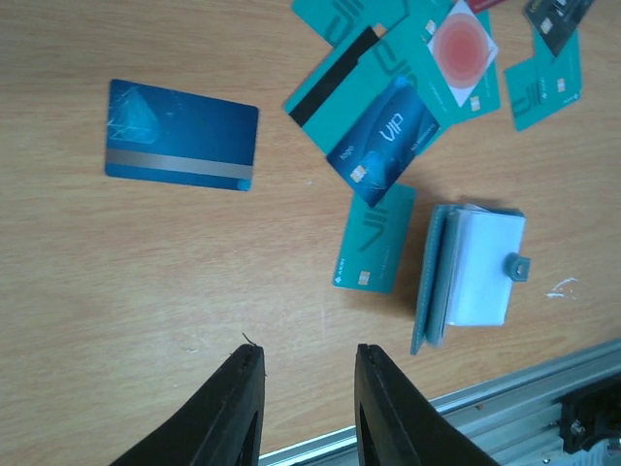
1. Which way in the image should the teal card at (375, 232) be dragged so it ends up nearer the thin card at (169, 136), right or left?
left
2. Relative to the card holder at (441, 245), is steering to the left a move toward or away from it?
away from
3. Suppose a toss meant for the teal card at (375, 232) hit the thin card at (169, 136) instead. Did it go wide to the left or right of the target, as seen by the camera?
left
